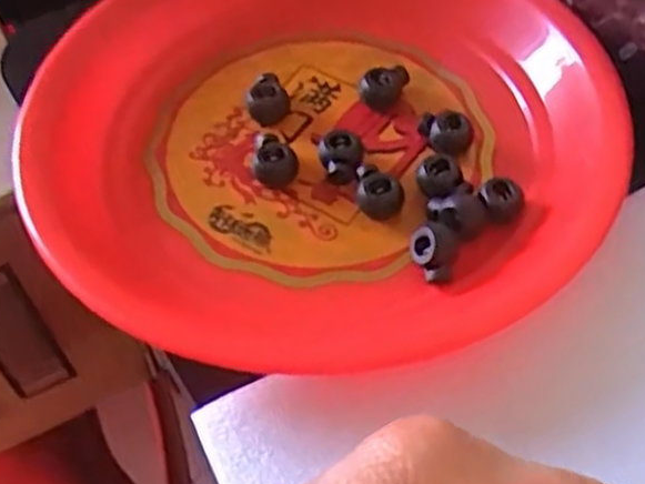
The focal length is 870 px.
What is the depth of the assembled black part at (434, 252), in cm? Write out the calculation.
Edge pixels: (434, 222), (434, 284)
Physical span: about 2.3 cm
Span in the image = 284 - 222 = 62 px
Depth = focal length * physical span / span in the image = 870 * 2.3 / 62 = 32.3 cm
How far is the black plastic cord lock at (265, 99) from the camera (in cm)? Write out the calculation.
Edge pixels: (267, 72), (267, 126)
Physical span: about 2.2 cm
Span in the image = 126 - 72 = 54 px
Depth = focal length * physical span / span in the image = 870 * 2.2 / 54 = 35.4 cm
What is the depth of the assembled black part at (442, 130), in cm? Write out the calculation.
Edge pixels: (418, 130), (473, 130)
Physical span: about 2.2 cm
Span in the image = 473 - 418 = 55 px
Depth = focal length * physical span / span in the image = 870 * 2.2 / 55 = 34.8 cm
